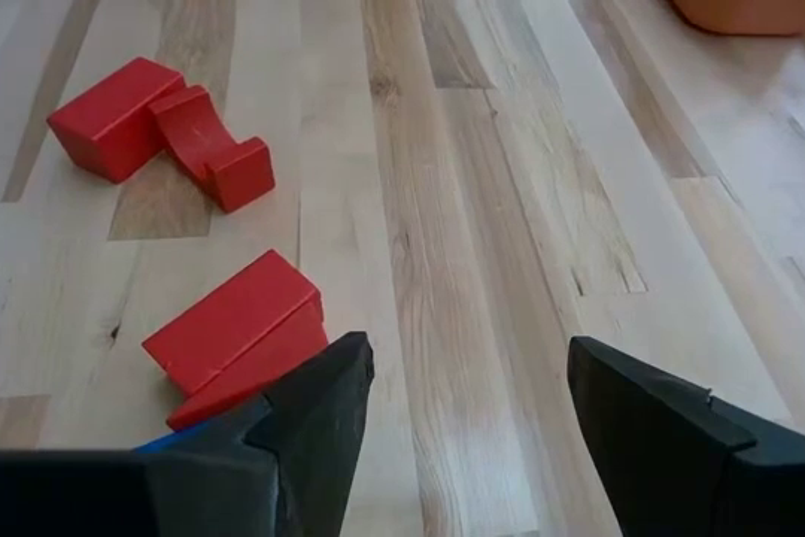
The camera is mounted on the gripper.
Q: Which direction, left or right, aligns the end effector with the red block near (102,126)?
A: left
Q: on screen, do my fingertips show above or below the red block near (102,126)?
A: below
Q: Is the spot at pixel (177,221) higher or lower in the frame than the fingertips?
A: higher
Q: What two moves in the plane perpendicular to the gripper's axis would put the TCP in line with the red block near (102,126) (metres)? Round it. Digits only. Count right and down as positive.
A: [-0.17, -0.04]
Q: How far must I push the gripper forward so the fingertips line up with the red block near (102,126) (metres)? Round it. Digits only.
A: 0.14
